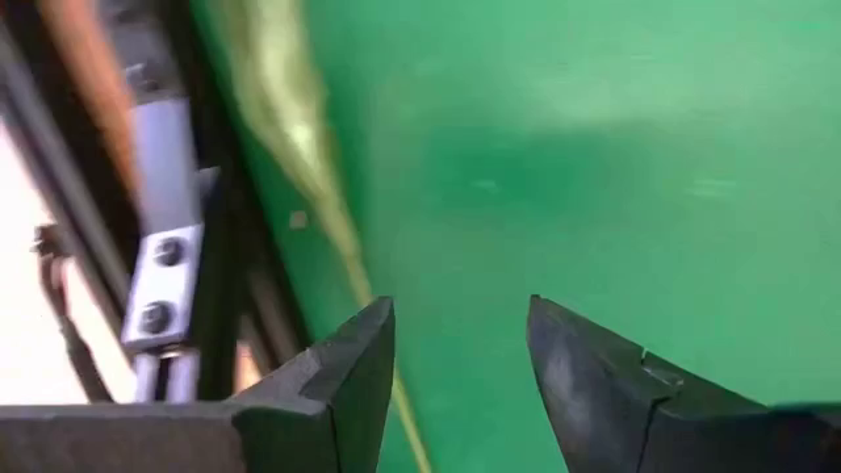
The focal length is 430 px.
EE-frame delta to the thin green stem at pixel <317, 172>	left 50 millimetres / up 25 millimetres / forward 59 millimetres
